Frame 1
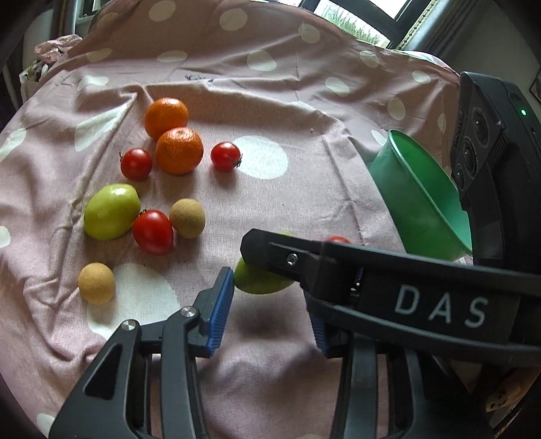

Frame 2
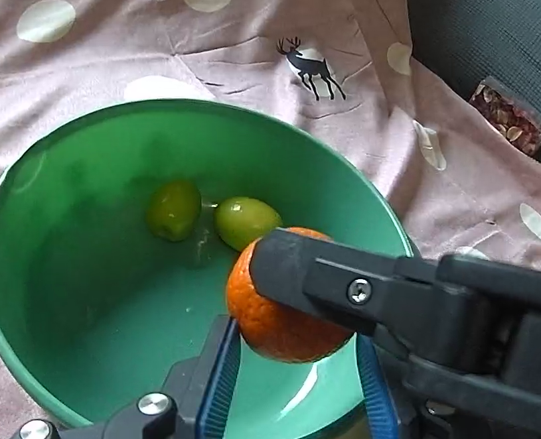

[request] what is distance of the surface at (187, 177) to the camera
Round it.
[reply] 0.27 m, roughly.
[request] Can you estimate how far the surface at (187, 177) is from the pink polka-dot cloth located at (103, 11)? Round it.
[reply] About 0.28 m.
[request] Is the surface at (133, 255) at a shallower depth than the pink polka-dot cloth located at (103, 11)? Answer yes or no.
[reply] Yes.
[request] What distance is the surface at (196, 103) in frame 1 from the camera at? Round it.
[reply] It's roughly 0.21 m from the lens.
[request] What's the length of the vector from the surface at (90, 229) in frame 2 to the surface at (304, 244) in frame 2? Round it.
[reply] About 0.18 m, straight-line.
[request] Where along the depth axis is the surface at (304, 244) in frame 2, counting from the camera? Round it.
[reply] 0.10 m from the camera.
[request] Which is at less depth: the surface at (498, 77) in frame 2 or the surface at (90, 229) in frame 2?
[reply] The surface at (90, 229) in frame 2 is in front.
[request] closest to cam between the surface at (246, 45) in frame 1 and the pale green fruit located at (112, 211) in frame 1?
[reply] Pretty sure it's the pale green fruit located at (112, 211) in frame 1.
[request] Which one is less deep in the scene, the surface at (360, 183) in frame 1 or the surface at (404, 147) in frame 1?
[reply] the surface at (360, 183) in frame 1
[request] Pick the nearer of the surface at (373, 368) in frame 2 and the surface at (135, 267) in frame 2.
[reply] The surface at (373, 368) in frame 2 is nearer.
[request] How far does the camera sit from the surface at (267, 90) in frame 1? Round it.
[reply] The depth is 0.31 m.
